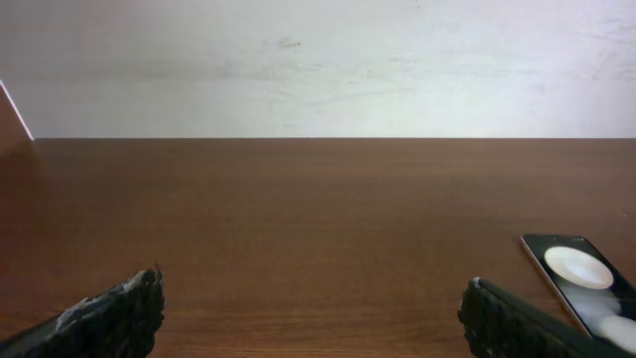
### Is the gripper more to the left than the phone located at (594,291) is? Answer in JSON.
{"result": true}

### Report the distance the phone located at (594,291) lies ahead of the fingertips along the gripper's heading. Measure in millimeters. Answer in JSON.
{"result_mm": 156}

